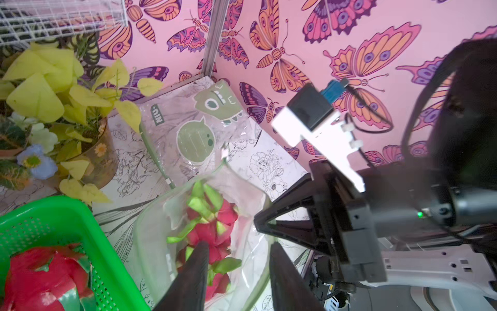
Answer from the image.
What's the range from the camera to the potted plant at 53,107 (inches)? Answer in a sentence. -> Its depth is about 10.1 inches.
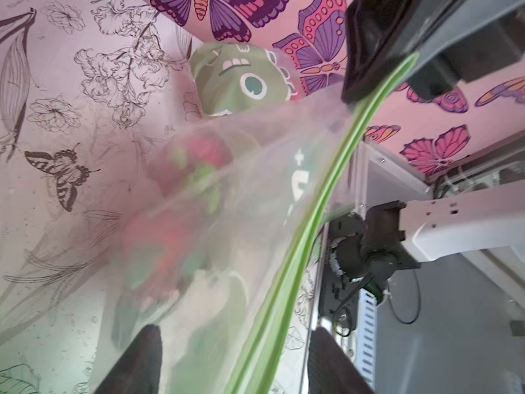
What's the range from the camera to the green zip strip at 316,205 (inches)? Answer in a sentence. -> Its depth is about 4.5 inches.
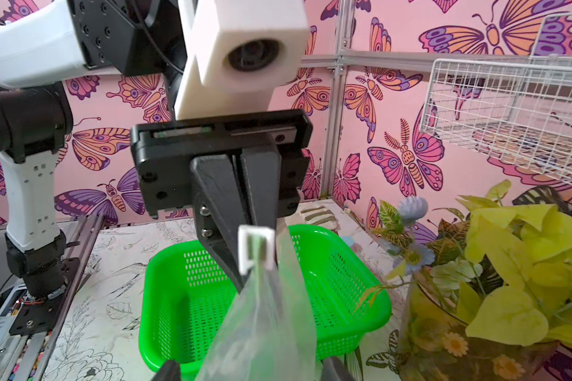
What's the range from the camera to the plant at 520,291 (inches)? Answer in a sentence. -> Its depth is about 9.8 inches.
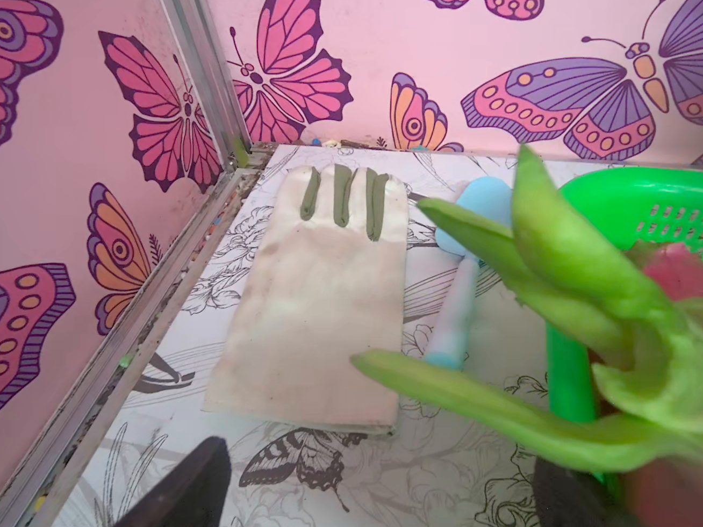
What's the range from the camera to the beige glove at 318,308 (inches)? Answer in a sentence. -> Its depth is about 11.1 inches.
